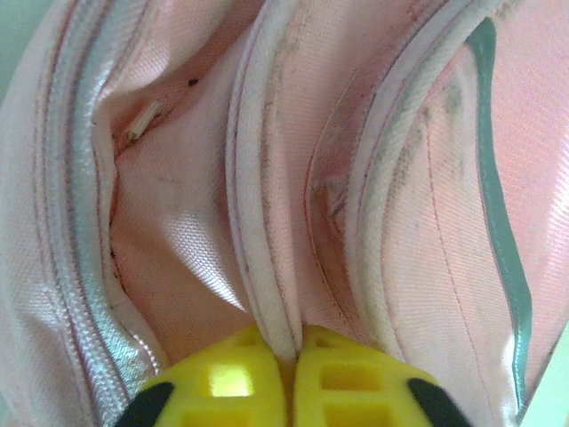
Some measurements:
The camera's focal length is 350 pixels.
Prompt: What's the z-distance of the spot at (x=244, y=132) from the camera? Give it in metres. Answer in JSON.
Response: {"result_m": 0.07}

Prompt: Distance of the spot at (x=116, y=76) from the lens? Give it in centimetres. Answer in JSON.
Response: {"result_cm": 7}

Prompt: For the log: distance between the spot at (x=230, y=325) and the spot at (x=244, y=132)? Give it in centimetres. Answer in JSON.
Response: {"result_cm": 5}

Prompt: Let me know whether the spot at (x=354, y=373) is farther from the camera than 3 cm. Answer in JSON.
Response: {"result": true}

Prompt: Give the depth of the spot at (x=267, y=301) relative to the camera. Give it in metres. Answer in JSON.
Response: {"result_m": 0.08}

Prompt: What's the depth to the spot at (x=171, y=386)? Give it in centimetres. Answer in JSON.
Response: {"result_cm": 6}

